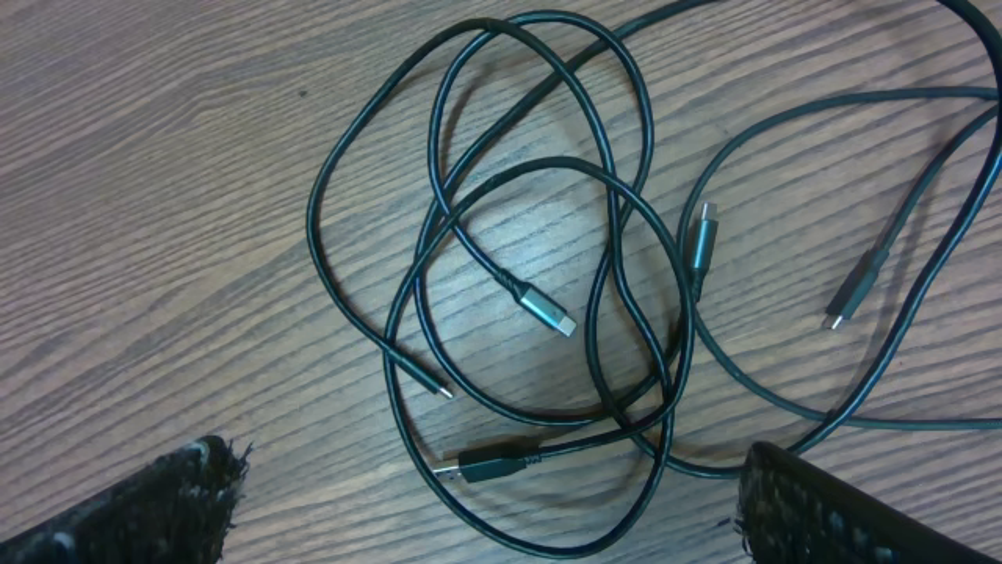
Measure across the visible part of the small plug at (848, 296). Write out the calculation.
Physical span ≈ 4.1 cm
Edges: (828, 328), (880, 250)
Span in the image = sqrt((880 - 828)^2 + (328 - 250)^2) = 94 px
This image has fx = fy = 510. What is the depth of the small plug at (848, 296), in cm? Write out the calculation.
Distance from the camera = focal length * physical span / span in the image = 510 * 4.1 / 94 = 22.2 cm
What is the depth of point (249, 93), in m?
0.260
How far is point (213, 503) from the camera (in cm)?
8.6
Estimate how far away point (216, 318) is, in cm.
25.6
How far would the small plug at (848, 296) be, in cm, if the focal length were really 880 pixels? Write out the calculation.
Distance from the camera = focal length * physical span / span in the image = 880 * 4.1 / 94 = 38.4 cm
